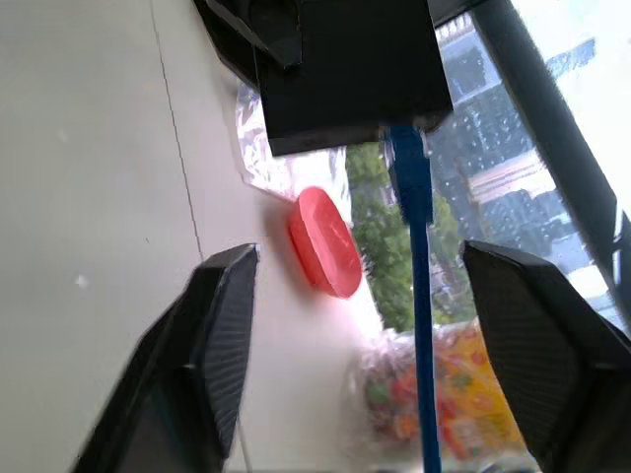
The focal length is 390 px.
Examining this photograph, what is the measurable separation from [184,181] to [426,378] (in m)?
0.28

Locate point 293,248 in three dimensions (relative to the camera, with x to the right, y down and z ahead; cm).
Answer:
(-2.1, 1.6, 48.1)

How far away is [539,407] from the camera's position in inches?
2.71

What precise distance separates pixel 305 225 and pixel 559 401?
430 millimetres

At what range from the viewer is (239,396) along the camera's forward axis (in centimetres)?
7.8

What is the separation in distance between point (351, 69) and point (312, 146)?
2.6cm

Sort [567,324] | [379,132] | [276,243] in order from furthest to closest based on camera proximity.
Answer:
1. [276,243]
2. [379,132]
3. [567,324]

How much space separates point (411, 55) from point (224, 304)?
0.10 meters

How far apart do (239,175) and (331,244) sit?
20.2 centimetres

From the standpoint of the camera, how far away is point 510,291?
78 millimetres

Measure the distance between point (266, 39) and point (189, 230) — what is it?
222 mm

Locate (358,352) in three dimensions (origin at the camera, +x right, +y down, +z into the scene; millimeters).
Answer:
(62, 149, 499)

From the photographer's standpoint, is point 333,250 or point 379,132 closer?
point 379,132

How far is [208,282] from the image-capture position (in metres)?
0.07

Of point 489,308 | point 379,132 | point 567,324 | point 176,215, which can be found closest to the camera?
point 567,324

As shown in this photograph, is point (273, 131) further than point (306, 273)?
No

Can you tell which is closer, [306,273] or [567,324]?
[567,324]

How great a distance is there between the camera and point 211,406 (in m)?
0.06

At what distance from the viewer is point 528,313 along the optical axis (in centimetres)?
7.1

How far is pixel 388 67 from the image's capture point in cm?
11.9

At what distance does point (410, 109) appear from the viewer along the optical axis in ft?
0.39

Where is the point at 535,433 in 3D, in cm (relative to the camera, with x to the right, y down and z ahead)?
(4.1, 3.6, 7.1)

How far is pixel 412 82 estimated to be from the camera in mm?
120
